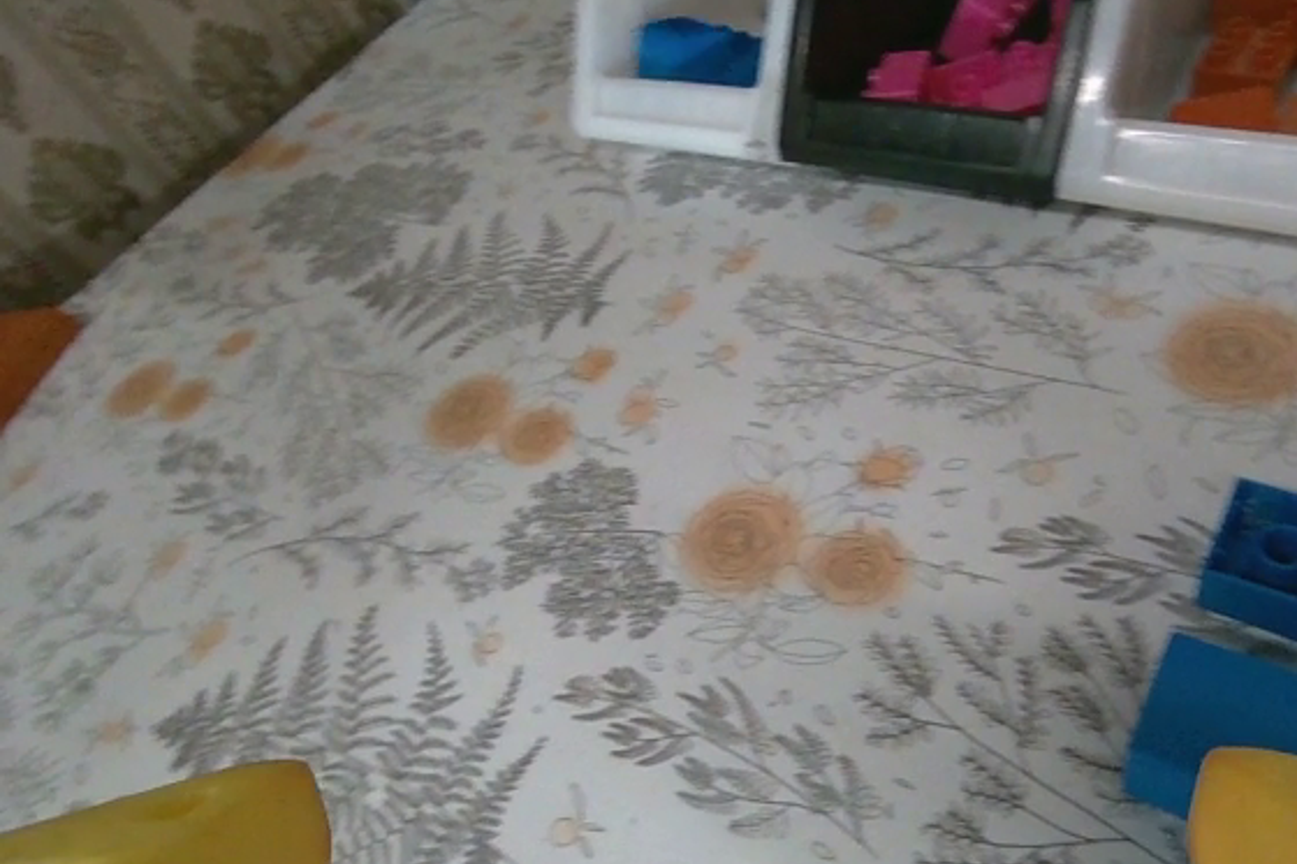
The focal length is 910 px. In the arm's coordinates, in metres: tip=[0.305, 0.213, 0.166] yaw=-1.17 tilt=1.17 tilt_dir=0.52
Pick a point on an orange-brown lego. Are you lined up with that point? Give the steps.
Orange-brown lego: at (1247, 110)
Where the gripper would land, going straight down: below the image
Error right in the image: about 0.149 m
Error up in the image: about 0.254 m
Image right, in the arm's axes = (cos(yaw), sin(yaw)) = (cos(-1.17), sin(-1.17)) = (0.390, -0.921)
Image up, in the arm's axes = (-sin(yaw), cos(yaw)) = (0.921, 0.390)
Move = error right * image right + error up * image up = 0.149 * (0.390, -0.921) + 0.254 * (0.921, 0.390) = (0.292, -0.038) m
New position = tip + move = (0.305, 0.213) + (0.292, -0.038) = (0.597, 0.175) m
Distance to move = sqrt(0.292^2 + (-0.038)^2) = 0.294 m
Lined up (within 0.02 m)? 0.294 >= 0.02, so no
